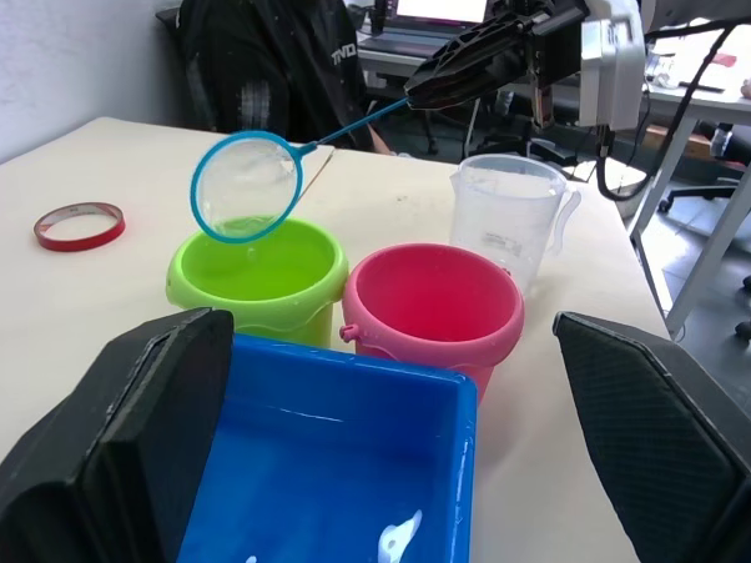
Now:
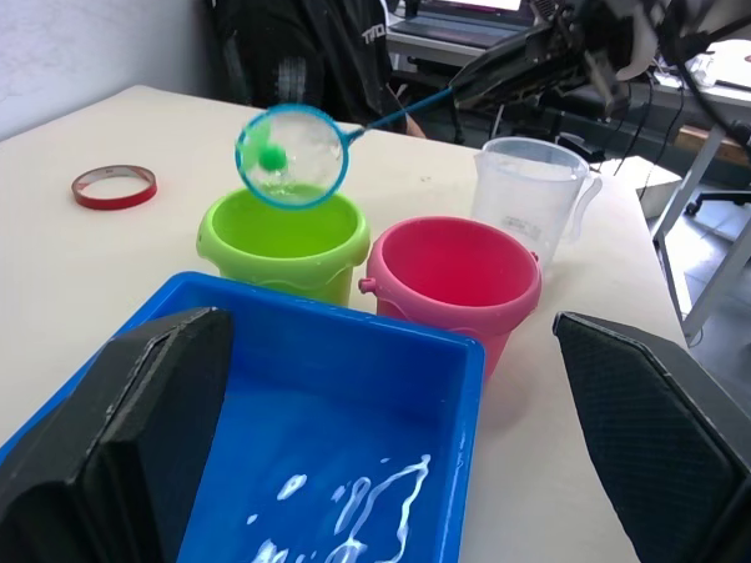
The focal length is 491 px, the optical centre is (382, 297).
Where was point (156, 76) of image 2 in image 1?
[120, 107]
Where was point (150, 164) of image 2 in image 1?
[116, 200]
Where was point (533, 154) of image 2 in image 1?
[508, 167]
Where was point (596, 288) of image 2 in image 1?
[582, 301]
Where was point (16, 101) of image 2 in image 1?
out of view
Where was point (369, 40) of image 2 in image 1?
[338, 60]
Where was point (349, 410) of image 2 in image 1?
[338, 454]
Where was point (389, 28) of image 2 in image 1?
[359, 46]
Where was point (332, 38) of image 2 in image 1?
[298, 59]
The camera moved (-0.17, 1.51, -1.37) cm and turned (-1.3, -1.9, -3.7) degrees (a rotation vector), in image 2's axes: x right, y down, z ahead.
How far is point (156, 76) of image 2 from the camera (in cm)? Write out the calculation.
Match in image 1: (120, 107)
Lens distortion: small
Without the rotation = (120, 107) rotated by (1.3, 1.9, 3.7) degrees = (151, 81)
Shift in x = 151 - 156 = -5 px, too small to triangulate
Depth by eye ≈ 86.1 cm
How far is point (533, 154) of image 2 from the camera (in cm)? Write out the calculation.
Match in image 1: (508, 167)
Lens distortion: small
Without the rotation = (508, 167) rotated by (1.3, 1.9, 3.7) degrees = (535, 163)
Shift in y = 163 - 154 = 9 px, too small to triangulate
Depth by eye ≈ 42.5 cm
